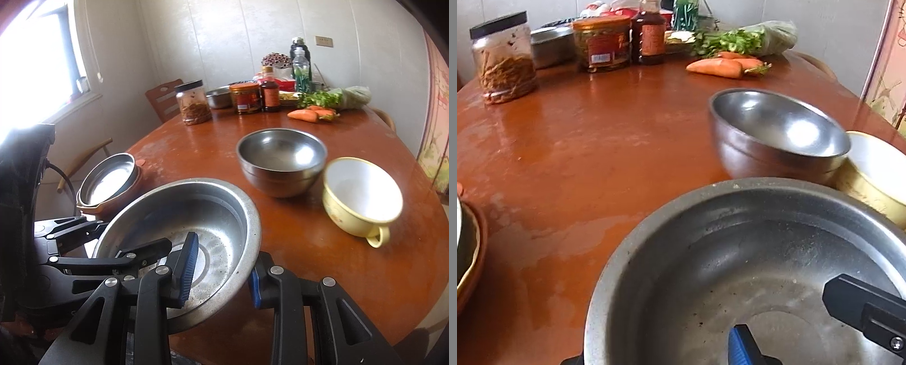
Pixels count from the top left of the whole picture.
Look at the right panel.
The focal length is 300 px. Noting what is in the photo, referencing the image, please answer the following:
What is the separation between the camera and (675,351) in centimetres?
10.9

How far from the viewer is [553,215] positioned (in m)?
0.212

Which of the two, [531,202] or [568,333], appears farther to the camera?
[531,202]

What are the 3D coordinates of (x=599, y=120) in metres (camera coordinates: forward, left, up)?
(0.335, 0.094, 0.075)

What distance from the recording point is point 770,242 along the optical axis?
0.462 ft

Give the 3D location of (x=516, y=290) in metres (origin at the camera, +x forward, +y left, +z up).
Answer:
(0.158, 0.106, -0.064)

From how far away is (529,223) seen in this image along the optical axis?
8.04 inches

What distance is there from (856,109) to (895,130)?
8.6cm

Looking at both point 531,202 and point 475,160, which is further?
point 475,160

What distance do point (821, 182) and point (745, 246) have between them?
0.108 metres

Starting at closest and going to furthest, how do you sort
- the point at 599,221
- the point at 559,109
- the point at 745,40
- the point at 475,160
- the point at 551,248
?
1. the point at 551,248
2. the point at 599,221
3. the point at 475,160
4. the point at 559,109
5. the point at 745,40

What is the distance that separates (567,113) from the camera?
0.351 meters

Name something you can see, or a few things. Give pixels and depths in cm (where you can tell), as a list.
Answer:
- basin (724, 295): 13.3 cm
- steel bowl (777, 140)
- worktop (579, 160): 27.0 cm

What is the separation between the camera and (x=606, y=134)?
0.310 m

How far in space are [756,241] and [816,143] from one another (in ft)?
0.493

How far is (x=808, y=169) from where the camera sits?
7.61 inches

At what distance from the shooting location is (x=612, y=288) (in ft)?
0.313

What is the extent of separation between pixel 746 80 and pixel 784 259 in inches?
16.39
